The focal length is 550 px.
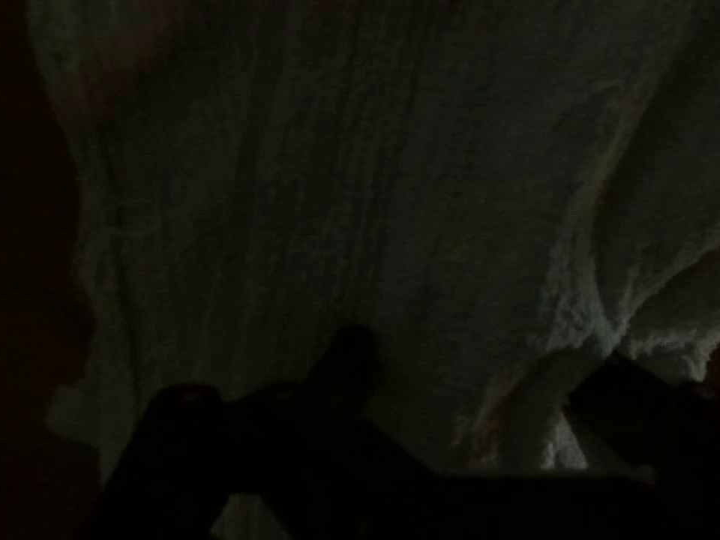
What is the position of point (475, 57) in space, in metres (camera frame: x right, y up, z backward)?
(0.028, 0.052, -0.135)

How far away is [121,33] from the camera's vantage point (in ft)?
0.446

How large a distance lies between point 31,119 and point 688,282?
0.178 m

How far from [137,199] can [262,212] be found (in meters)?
0.034

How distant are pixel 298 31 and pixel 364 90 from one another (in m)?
0.022

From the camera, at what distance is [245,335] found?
0.504 ft

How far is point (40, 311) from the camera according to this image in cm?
15.5

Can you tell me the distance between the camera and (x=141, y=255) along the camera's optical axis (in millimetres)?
151

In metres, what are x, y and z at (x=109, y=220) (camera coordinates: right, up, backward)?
(-0.068, 0.014, -0.149)

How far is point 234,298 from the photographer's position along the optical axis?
6.03 inches

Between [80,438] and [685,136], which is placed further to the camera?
[80,438]

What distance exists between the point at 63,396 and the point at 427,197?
11.9 cm

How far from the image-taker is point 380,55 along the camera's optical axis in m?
0.138

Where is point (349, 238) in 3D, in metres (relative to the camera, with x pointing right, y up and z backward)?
(-0.003, 0.008, -0.147)

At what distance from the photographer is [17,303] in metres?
0.154

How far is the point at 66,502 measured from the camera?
0.170 m

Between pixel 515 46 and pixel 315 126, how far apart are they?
0.053m

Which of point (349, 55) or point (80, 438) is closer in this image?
point (349, 55)

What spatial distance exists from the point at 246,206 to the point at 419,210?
0.153ft

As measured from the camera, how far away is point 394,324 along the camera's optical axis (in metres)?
0.145
